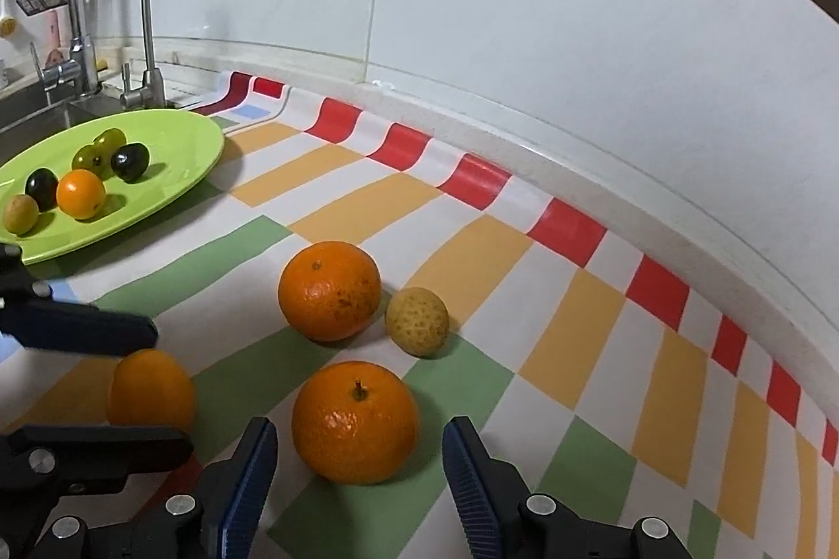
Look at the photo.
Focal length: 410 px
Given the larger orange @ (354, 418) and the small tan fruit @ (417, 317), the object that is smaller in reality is the small tan fruit.
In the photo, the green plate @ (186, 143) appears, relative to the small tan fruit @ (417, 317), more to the left.
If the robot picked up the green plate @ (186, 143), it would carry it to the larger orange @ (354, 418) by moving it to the right in the frame.
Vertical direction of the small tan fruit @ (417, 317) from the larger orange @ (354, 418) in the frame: up
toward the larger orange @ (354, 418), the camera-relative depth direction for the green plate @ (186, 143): closer
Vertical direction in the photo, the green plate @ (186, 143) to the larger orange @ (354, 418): down.
